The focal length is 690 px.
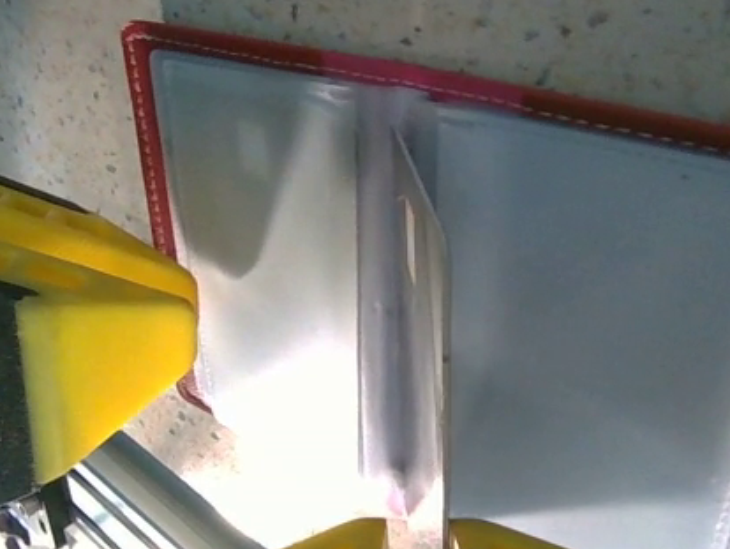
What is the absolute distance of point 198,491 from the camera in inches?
9.35

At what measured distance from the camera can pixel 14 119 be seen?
0.741 ft

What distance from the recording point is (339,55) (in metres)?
0.126

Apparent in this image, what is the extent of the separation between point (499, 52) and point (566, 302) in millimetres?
40

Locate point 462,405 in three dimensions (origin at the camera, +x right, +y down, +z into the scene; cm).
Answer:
(1.8, 2.4, 12.7)

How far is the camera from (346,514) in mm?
178

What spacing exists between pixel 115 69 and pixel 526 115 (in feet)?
0.390

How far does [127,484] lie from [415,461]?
184 millimetres

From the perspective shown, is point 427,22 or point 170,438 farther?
point 170,438

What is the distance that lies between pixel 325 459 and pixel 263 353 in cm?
3.0

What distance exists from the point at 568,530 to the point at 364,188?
0.072 metres

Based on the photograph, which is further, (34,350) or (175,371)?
(175,371)

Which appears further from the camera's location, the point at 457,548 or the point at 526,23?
the point at 526,23

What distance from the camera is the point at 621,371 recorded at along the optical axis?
101 millimetres

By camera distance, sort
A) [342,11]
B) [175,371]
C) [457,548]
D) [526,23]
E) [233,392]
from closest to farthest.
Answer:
[457,548], [526,23], [342,11], [175,371], [233,392]

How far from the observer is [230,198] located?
0.151 m

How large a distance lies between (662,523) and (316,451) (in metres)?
0.086

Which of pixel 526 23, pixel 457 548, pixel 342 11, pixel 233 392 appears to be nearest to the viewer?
pixel 457 548

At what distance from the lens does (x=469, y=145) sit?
0.352 feet

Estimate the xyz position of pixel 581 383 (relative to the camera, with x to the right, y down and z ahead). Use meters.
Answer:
(0.034, 0.017, 0.107)

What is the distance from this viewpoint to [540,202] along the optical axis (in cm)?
10.2

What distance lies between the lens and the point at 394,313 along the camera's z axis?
0.435 ft

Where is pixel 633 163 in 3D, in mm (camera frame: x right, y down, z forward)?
(36, -15, 91)
